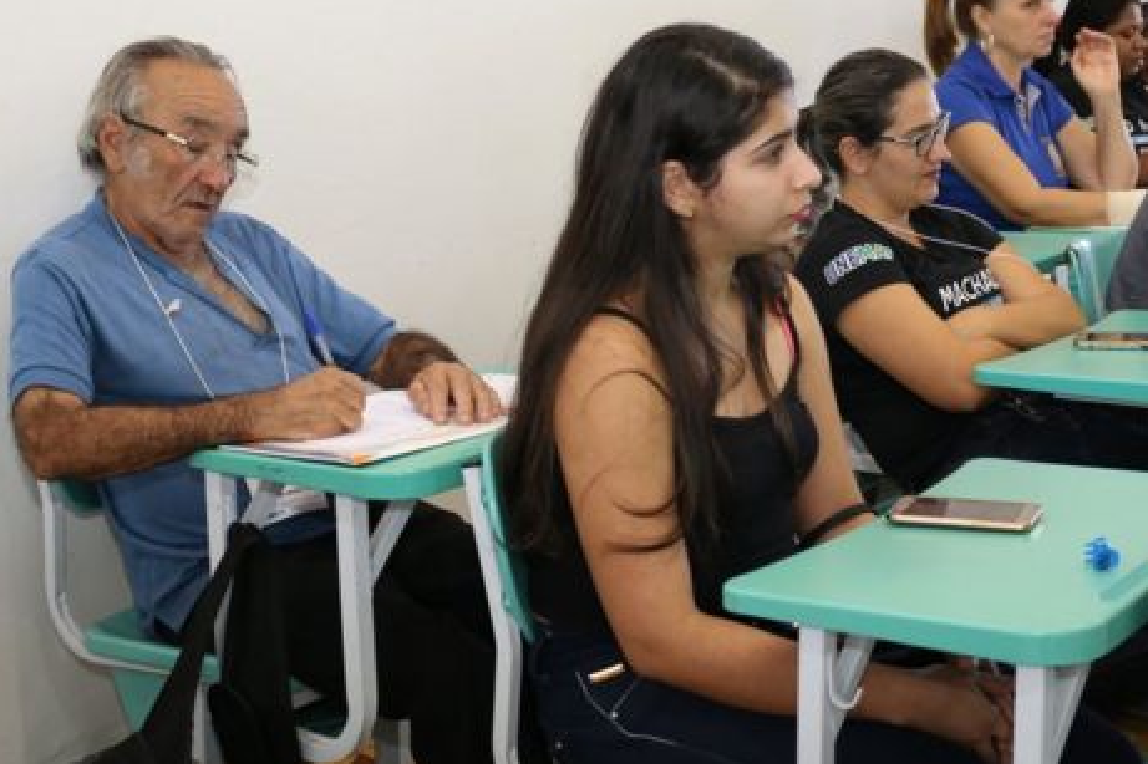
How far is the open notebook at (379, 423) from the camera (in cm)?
206.2
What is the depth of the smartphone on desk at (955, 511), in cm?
169.9
